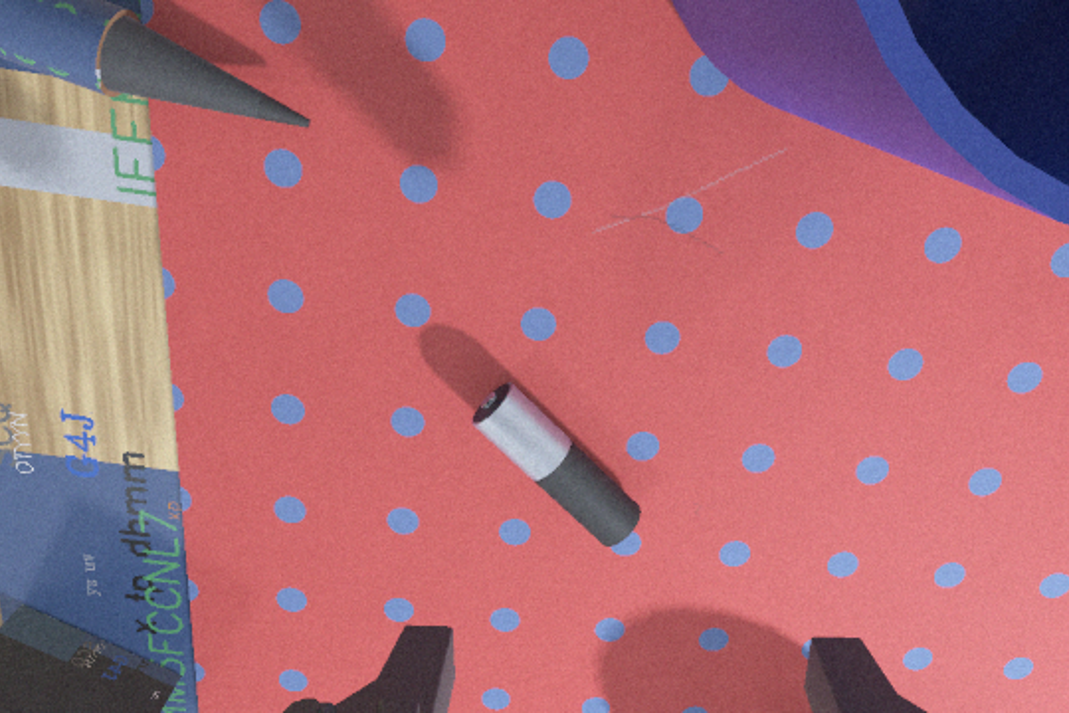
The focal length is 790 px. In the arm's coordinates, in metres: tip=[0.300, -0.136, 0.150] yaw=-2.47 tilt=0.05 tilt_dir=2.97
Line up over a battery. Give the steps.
Battery: pixel (557, 464)
Spot straight below the gripper: (612, 501)
Error right in the image ≈ -0.015 m
Error up in the image ≈ 0.012 m
Image right, in the arm's axes = (cos(yaw), sin(yaw)) = (cos(-2.47), sin(-2.47)) = (-0.783, -0.622)
Image up, in the arm's axes = (-sin(yaw), cos(yaw)) = (0.622, -0.783)
Move = error right × image right + error up × image up = -0.015 × (-0.783, -0.622) + 0.012 × (0.622, -0.783) = (0.019, 0.000) m
Target = tip + move = (0.300, -0.136) + (0.019, 0.000) = (0.319, -0.136) m
Distance to move = √(0.019² + 0.000²) = 0.019 m
Lined up already (within 0.02 m)? 0.019 < 0.02, so yes
